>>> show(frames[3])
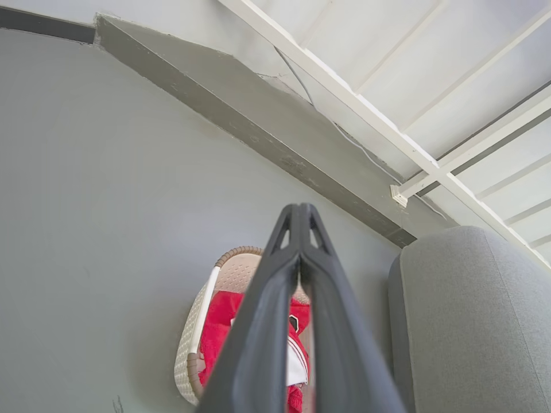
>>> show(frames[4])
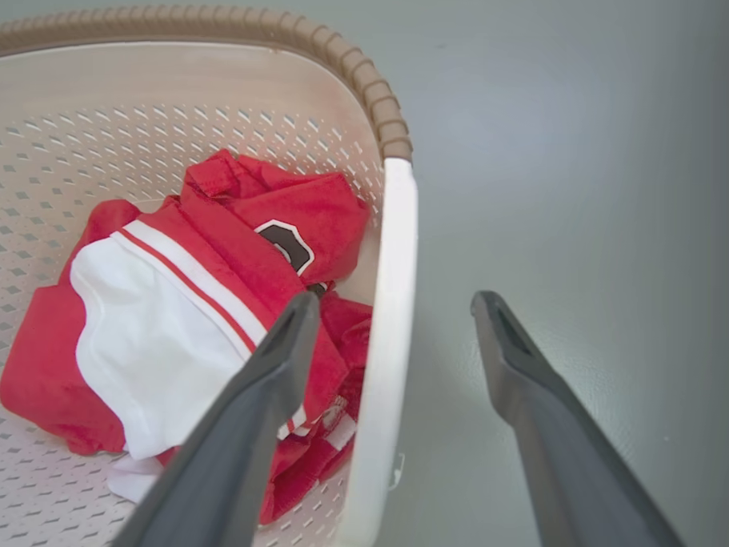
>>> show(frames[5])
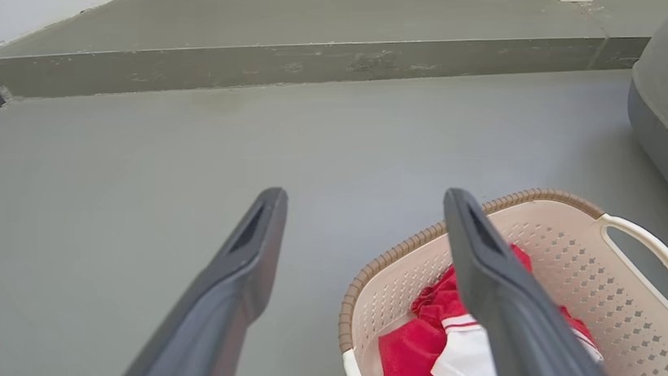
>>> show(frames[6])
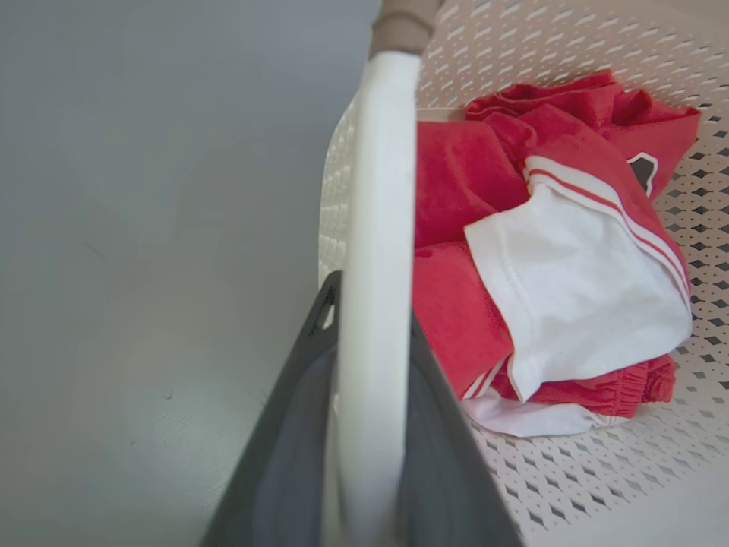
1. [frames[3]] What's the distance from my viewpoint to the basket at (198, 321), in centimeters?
34.7
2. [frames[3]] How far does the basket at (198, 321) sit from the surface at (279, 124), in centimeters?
62.3
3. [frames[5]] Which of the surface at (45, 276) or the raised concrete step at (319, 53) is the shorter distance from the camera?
surface at (45, 276)
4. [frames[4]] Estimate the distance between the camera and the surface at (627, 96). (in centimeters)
23.9
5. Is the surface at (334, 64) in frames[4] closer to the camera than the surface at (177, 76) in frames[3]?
Yep
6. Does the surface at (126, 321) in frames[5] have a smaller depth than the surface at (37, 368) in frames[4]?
Nope
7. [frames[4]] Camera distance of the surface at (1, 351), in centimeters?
24.5
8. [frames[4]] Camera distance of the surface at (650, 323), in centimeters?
21.0
